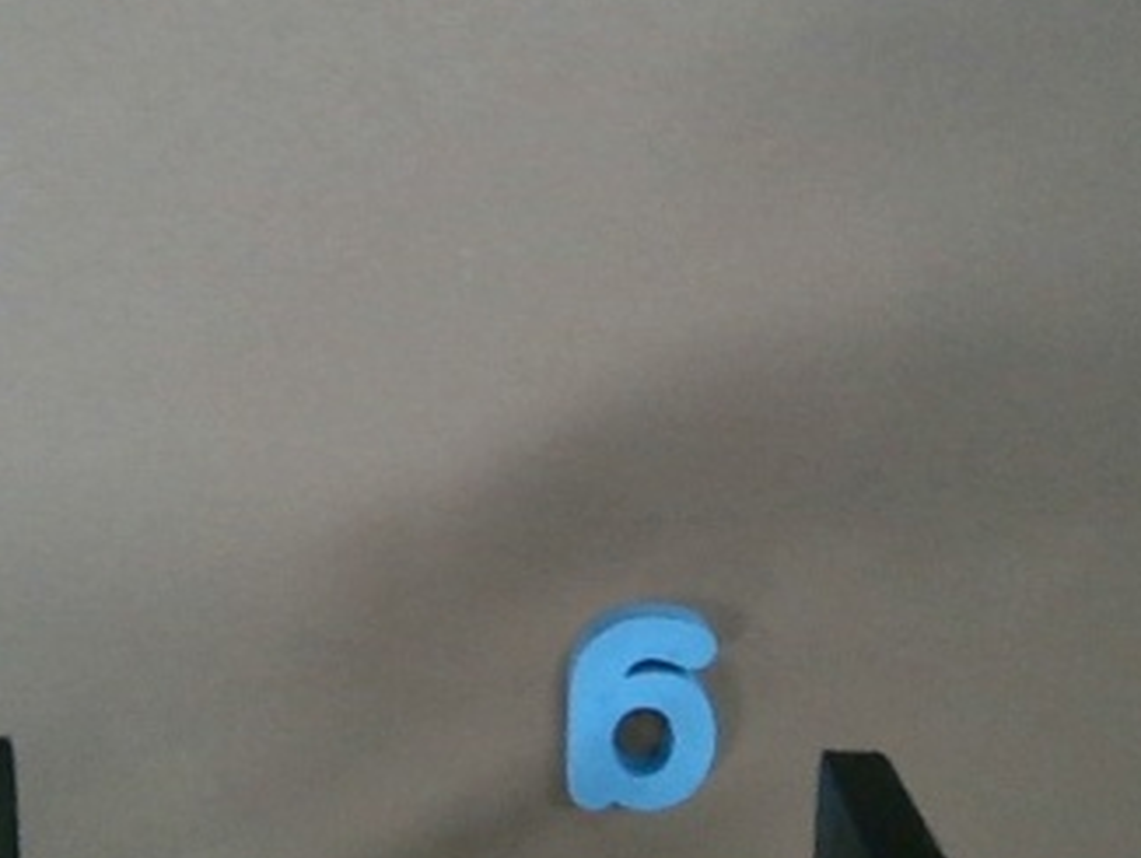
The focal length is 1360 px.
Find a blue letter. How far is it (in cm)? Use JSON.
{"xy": [645, 726], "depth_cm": 22.4}
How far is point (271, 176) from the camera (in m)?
0.21
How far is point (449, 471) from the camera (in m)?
0.22
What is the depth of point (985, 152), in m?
0.22
